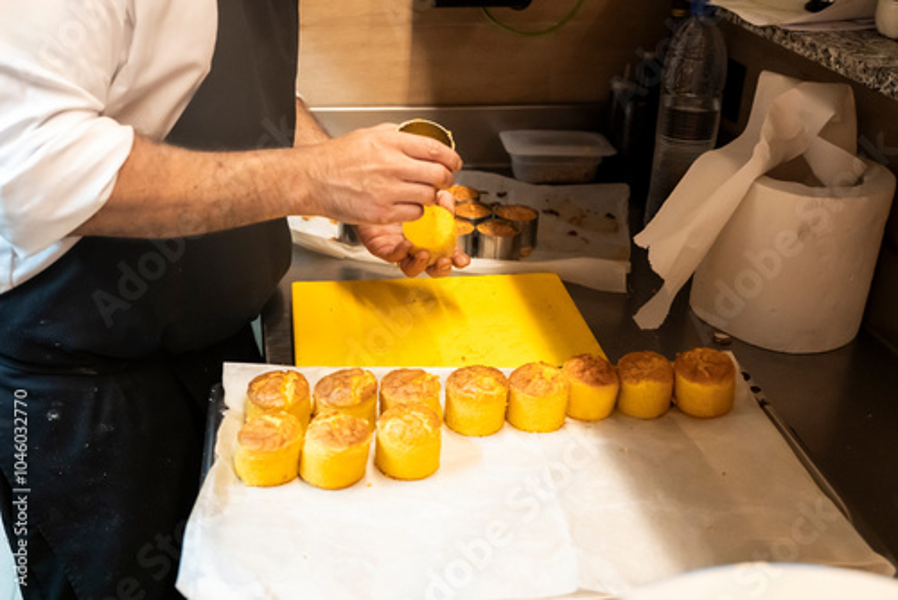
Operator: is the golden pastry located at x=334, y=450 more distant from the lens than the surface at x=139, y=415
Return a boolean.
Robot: false
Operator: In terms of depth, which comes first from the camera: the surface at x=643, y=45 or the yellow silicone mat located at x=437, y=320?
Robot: the yellow silicone mat located at x=437, y=320
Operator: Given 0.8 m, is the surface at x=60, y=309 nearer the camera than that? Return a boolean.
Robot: false
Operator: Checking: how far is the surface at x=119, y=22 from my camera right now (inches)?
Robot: 50.3 in
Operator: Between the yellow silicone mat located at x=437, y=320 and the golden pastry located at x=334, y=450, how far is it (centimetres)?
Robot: 36.6 cm
